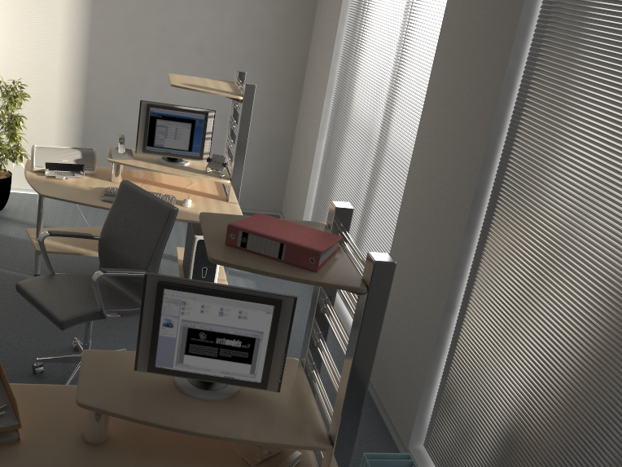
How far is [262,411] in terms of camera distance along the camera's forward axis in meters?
2.53

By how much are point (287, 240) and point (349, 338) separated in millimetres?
381

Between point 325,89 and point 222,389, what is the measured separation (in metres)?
3.84

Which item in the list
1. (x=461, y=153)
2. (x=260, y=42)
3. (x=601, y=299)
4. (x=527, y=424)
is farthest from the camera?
(x=260, y=42)

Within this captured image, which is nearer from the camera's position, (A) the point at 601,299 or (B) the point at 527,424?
(A) the point at 601,299

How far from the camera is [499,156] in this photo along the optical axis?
336cm

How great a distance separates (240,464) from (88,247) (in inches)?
114

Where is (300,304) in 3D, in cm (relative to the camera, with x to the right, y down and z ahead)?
(-8, 52, 538)

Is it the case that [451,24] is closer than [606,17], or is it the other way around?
[606,17]

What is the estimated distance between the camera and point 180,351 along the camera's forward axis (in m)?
2.50

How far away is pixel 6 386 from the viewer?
249 cm

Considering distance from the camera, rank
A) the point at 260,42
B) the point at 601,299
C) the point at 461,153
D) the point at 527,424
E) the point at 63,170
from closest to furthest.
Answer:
the point at 601,299
the point at 527,424
the point at 461,153
the point at 63,170
the point at 260,42

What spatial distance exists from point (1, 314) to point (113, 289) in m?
1.00

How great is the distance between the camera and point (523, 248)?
10.2 ft

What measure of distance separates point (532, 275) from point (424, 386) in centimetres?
103

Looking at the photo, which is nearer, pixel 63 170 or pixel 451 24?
pixel 451 24

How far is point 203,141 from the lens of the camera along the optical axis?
5.02 meters

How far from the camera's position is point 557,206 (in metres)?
2.89

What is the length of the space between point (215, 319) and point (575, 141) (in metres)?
1.53

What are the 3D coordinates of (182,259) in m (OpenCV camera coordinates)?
(-0.96, 0.20, 5.41)

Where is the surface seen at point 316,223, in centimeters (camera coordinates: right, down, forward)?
(2, -4, 268)

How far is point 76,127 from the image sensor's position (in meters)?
6.39

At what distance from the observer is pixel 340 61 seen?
19.1 ft
